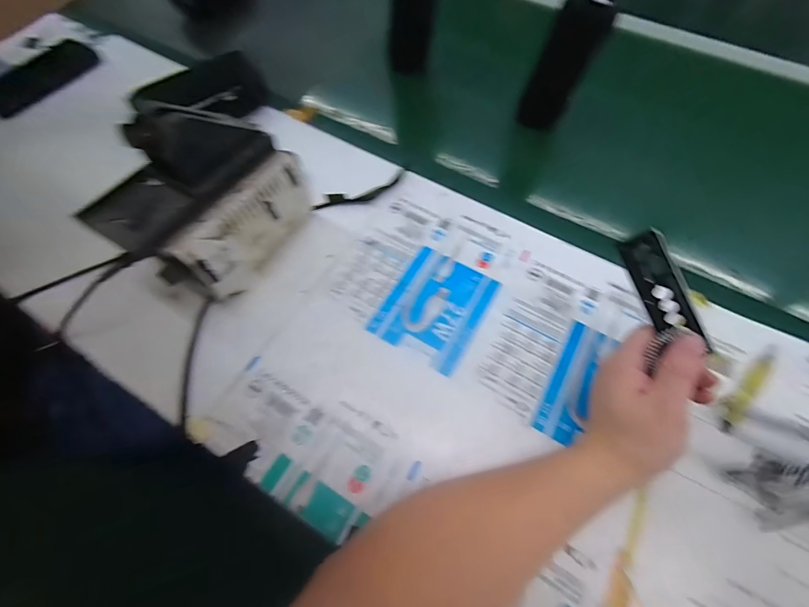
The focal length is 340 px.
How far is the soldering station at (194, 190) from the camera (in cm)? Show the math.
Edge pixels: (122, 125), (299, 227)
Actual size ~ 19.4 cm
Size in pixels = sqrt((299 - 122)**2 + (227 - 125)**2) = 204 px
Depth = focal length * actual size / size in pixels = 340 * 19.4 / 204 = 32.3 cm
